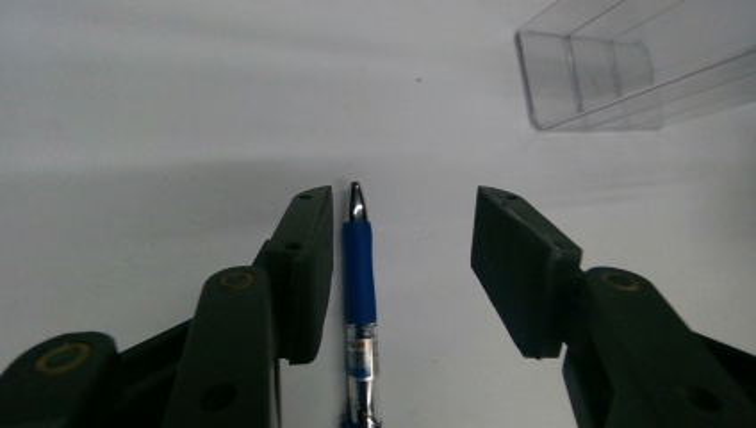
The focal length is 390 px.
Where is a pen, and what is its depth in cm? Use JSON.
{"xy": [361, 316], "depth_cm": 14.7}
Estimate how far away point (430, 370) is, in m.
0.168
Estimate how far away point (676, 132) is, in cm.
27.5
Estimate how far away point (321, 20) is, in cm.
16.6
